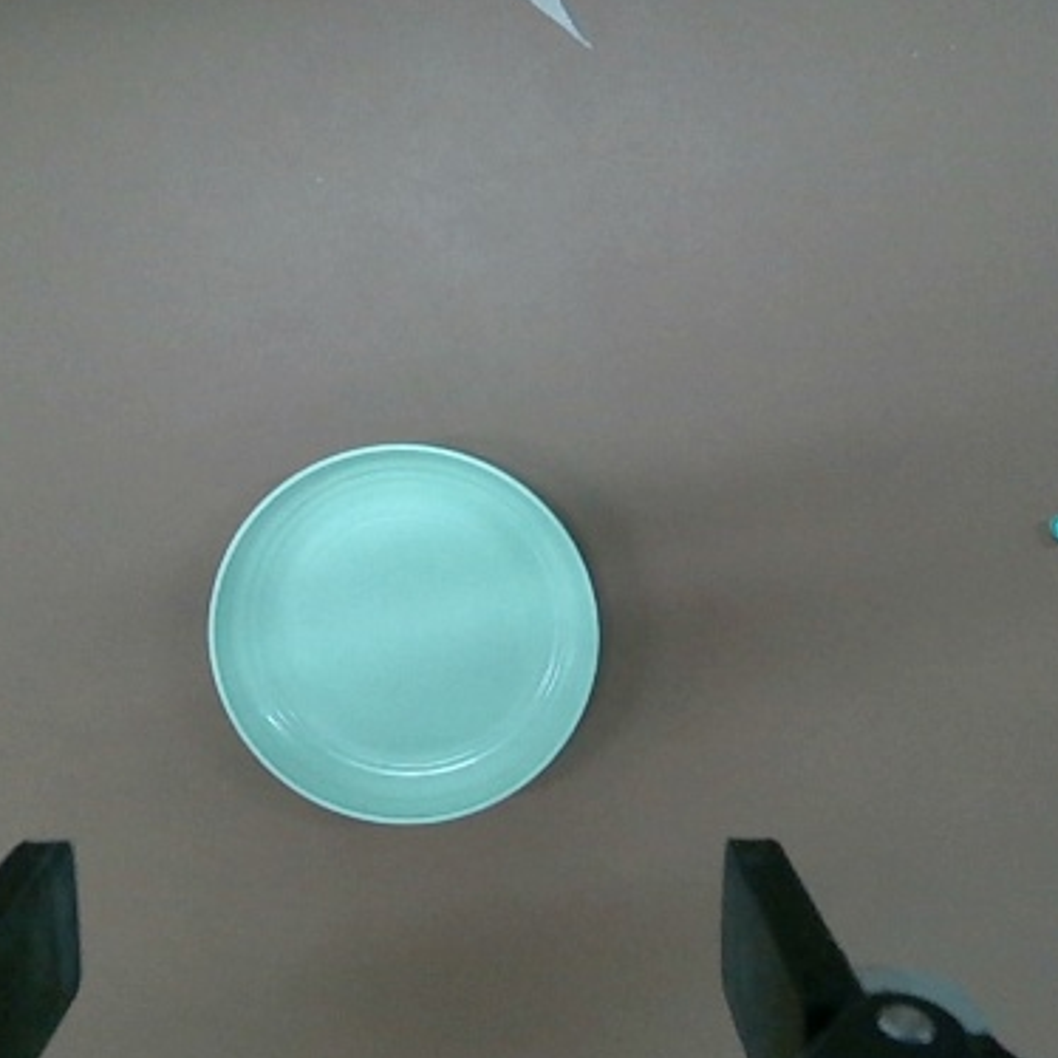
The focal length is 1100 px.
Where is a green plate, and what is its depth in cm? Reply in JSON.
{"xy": [403, 601], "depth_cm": 57.4}
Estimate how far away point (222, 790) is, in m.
0.59
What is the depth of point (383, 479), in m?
0.56
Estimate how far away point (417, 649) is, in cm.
57.6
